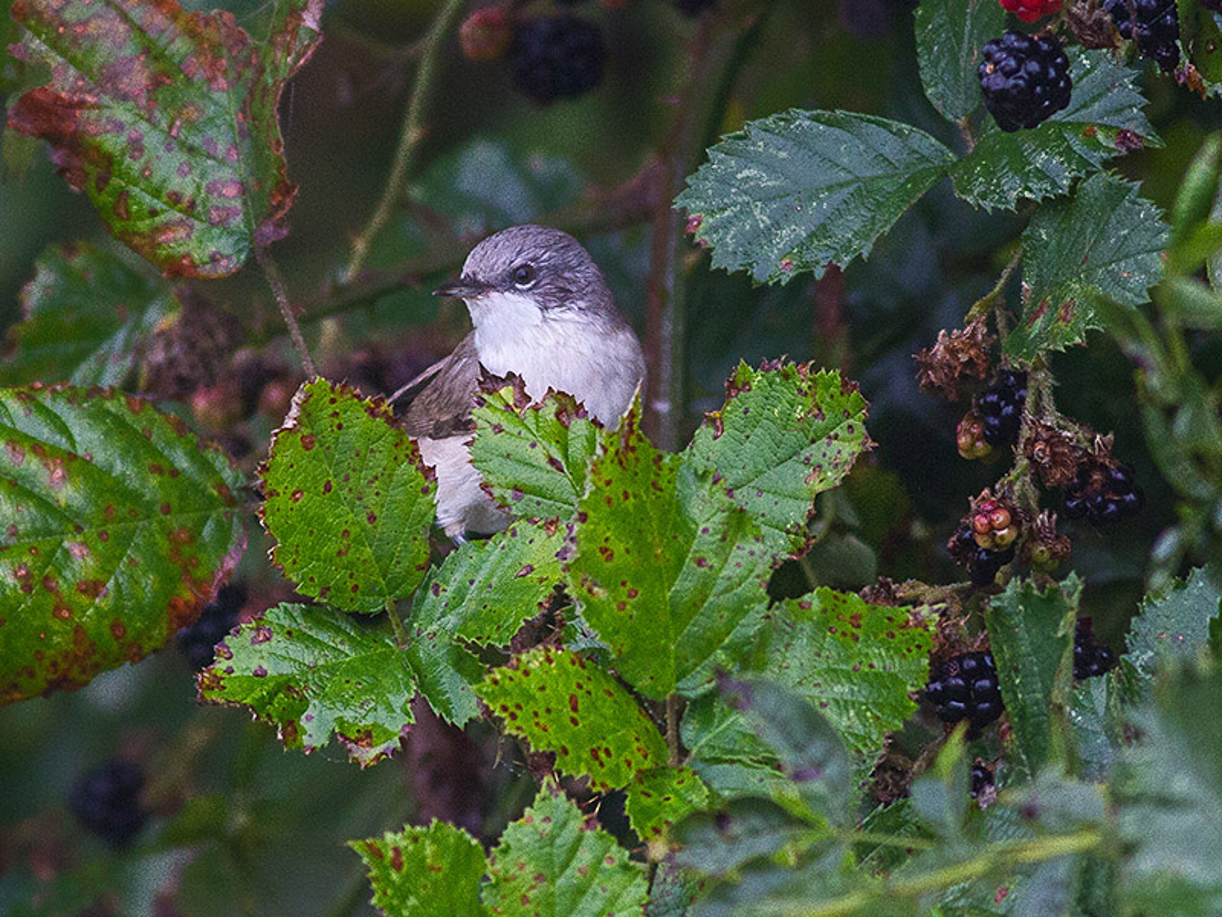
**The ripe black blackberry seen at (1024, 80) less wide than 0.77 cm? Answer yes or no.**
No

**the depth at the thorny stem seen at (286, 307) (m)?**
0.422 m

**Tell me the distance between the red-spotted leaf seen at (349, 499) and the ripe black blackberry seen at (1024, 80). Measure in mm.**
152 mm

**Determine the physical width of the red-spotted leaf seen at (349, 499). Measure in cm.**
4.3 cm

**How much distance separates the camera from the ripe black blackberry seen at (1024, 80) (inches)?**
15.2 in

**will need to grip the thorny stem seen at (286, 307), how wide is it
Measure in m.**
0.003 m

